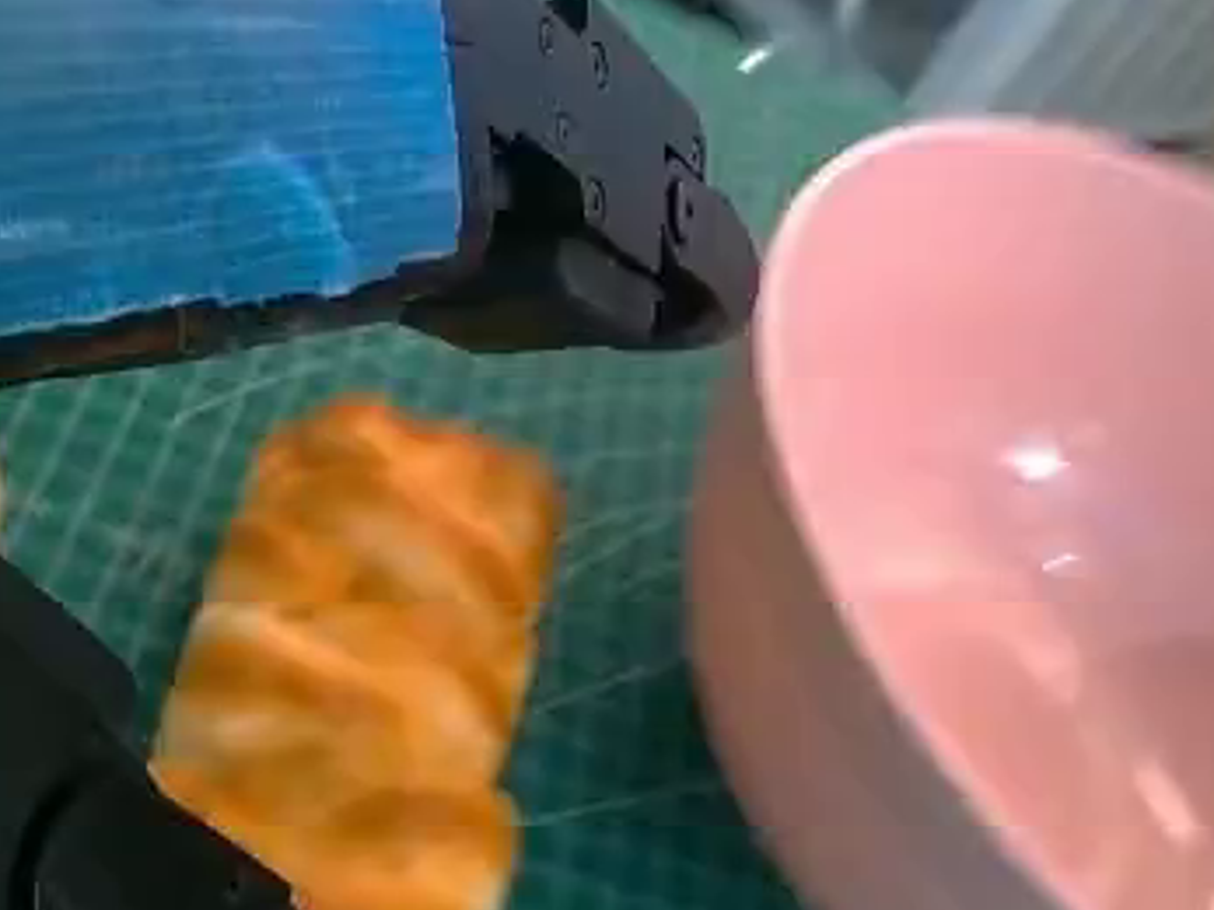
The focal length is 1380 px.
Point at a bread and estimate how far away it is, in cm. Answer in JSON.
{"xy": [362, 680], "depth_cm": 21.4}
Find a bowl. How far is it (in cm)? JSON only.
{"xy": [1184, 666], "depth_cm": 31.7}
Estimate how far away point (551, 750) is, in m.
0.272
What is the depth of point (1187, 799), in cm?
30.7
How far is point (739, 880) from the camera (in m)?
0.270
